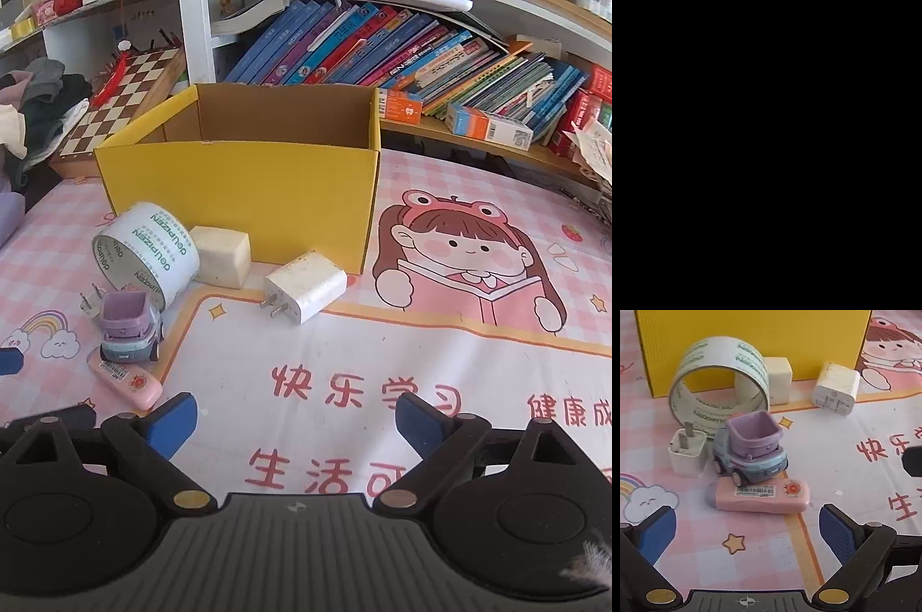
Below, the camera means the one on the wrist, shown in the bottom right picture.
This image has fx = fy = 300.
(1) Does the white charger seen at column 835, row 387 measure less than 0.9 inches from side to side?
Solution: no
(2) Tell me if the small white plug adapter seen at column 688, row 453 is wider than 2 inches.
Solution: no
